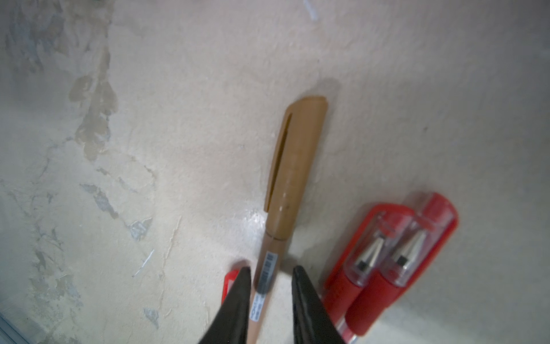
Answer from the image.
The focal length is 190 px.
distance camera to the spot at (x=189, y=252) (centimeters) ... 12
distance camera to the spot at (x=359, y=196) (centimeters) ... 8
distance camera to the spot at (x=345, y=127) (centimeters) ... 8
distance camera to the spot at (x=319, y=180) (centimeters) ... 9
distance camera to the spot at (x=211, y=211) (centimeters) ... 11
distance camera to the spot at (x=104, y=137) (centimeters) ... 13
